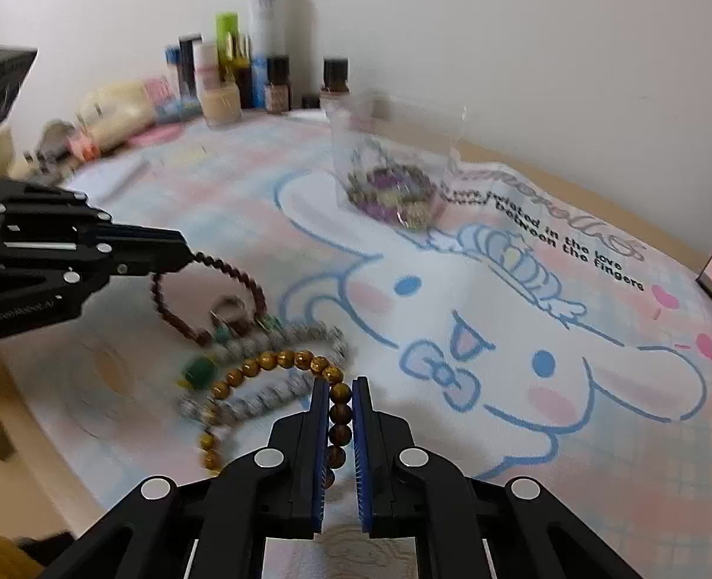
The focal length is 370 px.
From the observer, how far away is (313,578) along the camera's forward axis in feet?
0.32

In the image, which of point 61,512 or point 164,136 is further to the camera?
point 164,136

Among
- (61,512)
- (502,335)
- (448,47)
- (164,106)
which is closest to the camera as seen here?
(61,512)

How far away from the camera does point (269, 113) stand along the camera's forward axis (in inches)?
16.92

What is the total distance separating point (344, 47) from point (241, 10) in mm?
170

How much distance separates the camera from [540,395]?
0.526 ft

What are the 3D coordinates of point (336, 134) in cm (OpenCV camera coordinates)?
(-1.2, -10.4, 22.9)

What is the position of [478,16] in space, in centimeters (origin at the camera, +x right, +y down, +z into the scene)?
(14.6, -31.6, 31.7)

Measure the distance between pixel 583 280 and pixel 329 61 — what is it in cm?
36.1

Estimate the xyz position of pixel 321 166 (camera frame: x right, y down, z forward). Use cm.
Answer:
(-3.1, -11.2, 31.5)

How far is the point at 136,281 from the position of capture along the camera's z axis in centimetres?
19.5

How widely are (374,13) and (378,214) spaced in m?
0.32

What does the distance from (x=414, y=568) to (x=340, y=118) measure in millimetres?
246

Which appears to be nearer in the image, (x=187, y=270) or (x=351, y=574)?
(x=351, y=574)

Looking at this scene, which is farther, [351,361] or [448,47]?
[448,47]

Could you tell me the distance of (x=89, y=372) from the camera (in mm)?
146

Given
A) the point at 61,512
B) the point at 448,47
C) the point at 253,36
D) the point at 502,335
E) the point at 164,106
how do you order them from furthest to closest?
the point at 164,106
the point at 253,36
the point at 448,47
the point at 502,335
the point at 61,512

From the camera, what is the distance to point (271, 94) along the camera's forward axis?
42.3cm

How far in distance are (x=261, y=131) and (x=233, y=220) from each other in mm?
190

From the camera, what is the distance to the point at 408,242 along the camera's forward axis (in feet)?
0.79

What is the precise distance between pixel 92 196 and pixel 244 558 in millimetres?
337

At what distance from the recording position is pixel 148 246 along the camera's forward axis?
0.16 metres

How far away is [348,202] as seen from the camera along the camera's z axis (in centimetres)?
26.0
